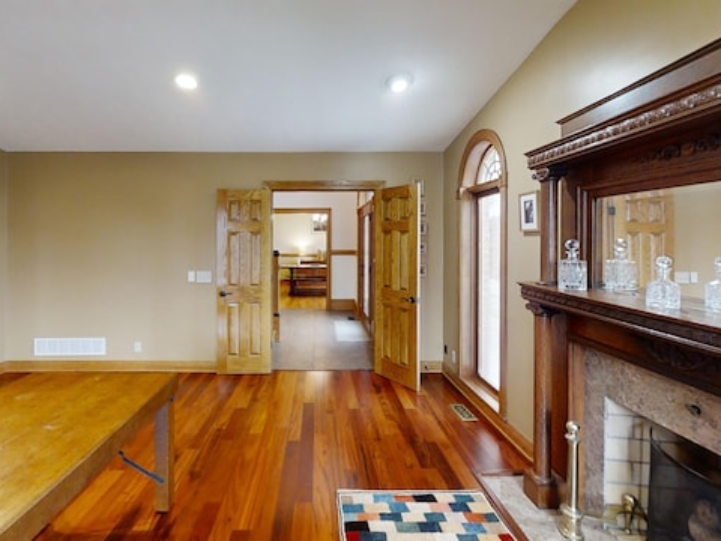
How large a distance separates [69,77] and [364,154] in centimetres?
285

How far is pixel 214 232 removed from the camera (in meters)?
4.33

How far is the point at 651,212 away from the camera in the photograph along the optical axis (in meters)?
1.72

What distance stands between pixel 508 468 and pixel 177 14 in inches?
133

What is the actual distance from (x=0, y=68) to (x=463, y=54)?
3236mm

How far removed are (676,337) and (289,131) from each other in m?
3.36

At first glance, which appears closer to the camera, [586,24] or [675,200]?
[675,200]

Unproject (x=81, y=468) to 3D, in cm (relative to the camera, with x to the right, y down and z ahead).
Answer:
(-86, 61, 112)

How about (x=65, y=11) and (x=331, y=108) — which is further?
(x=331, y=108)

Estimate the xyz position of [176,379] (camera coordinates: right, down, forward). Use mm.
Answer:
(-984, 580, 1976)

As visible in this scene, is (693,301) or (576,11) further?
(576,11)

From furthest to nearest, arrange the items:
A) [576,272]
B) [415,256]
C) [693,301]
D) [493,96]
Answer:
[415,256] → [493,96] → [576,272] → [693,301]

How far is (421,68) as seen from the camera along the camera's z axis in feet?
9.21

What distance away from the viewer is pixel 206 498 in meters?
2.10

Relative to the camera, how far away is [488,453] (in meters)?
2.79

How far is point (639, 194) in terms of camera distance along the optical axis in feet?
5.70

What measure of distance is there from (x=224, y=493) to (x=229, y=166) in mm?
3390

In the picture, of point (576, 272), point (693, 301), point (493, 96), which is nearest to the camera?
point (693, 301)

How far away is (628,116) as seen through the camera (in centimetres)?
149

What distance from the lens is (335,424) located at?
10.2 feet

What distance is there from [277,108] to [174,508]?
297 centimetres

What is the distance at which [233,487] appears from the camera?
2.21 m

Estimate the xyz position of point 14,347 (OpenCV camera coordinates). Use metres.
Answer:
(-3.98, 0.89, 4.05)
